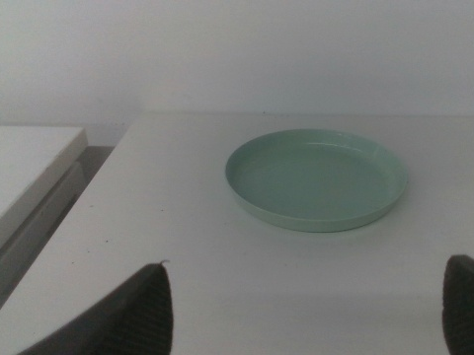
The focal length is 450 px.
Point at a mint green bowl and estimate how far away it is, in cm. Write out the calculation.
Location: (318, 180)
Endpoints: (227, 180), (406, 180)
Size in pixels = 406 − 227 = 179 px
Real size ≈ 18.4 cm
Depth = focal length × real size / size in pixels = 450 × 18.4 / 179 = 46.3 cm
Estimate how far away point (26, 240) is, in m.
0.440
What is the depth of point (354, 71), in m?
0.609
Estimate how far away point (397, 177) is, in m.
0.466
